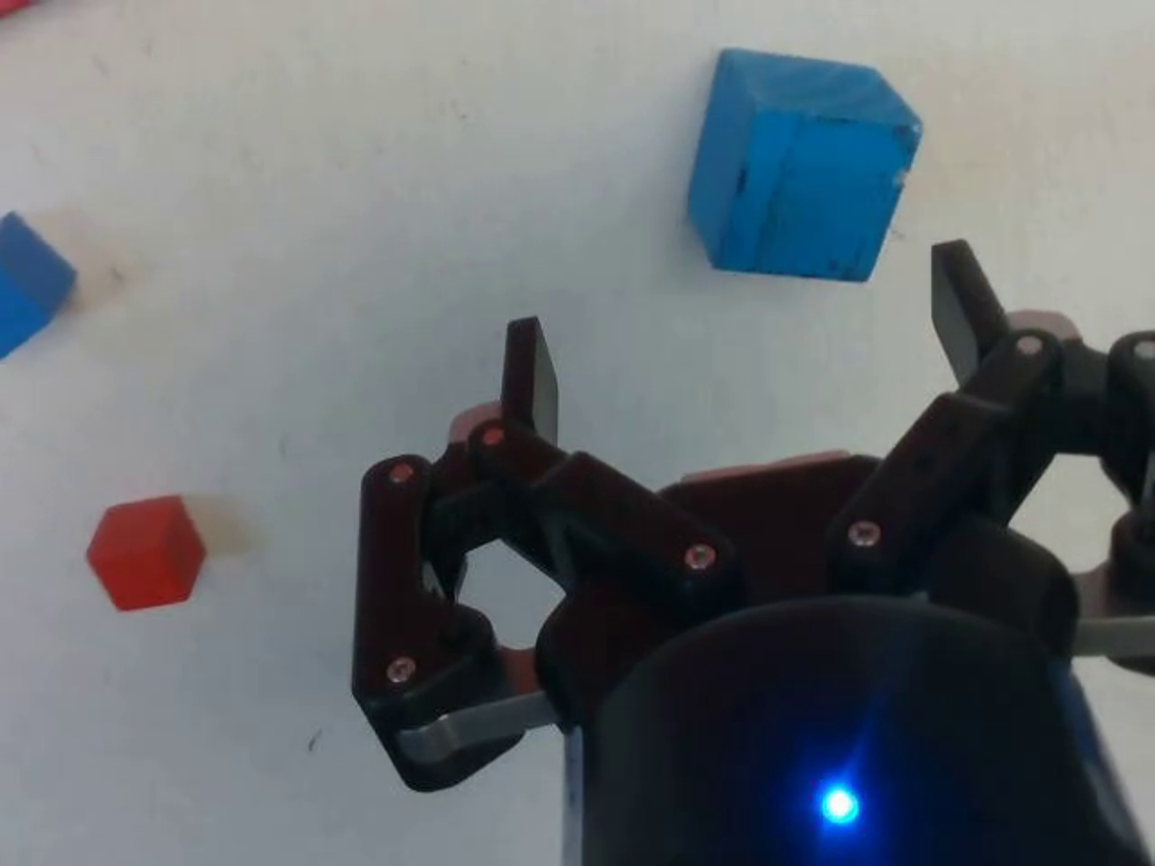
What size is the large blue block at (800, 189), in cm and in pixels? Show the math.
Actual size ≈ 6.5 cm
Endpoints: (788, 274), (820, 60)
Size in the image = √((820 - 788)² + (274 - 60)²) = 216 px
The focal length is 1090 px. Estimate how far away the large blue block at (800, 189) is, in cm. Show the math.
Distance from the camera = focal length × actual size / size in the image = 1090 × 6.5 / 216 = 32.8 cm
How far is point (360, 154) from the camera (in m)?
0.340
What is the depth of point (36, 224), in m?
0.347
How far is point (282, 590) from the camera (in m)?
0.450
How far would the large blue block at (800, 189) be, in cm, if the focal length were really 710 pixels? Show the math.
Distance from the camera = focal length × actual size / size in the image = 710 × 6.5 / 216 = 21.4 cm
